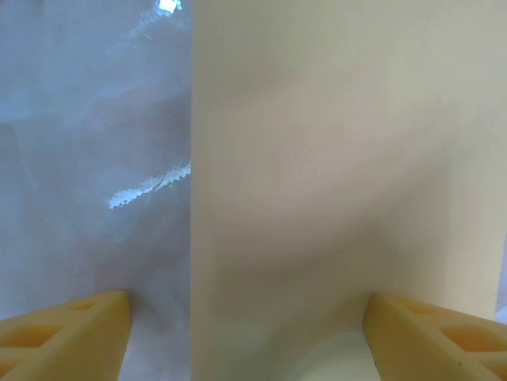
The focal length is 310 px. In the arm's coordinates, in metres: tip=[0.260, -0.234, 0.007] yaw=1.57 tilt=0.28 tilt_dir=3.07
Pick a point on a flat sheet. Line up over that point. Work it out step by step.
Flat sheet: pixel (341, 159)
Going straight down, the gripper lands at: (251, 307)
Gap right in the image ≈ 0.023 m
Gap up in the image ≈ 0.044 m
Image right, in the arm's axes = (cos(yaw), sin(yaw)) = (cos(1.57), sin(1.57)) = (0.001, 1.000)
Image up, in the arm's axes = (-sin(yaw), cos(yaw)) = (-1.000, 0.001)
Move = gap right · image right + gap up · image up = 0.023 · (0.001, 1.000) + 0.044 · (-1.000, 0.001) = (-0.044, 0.023) m
Goal = tip + move = (0.260, -0.234) + (-0.044, 0.023) = (0.216, -0.211) m
Distance to move = √((-0.044)² + 0.023²) = 0.050 m
Lined up before moving (within 0.02 m)? 0.050 ≥ 0.02, so no
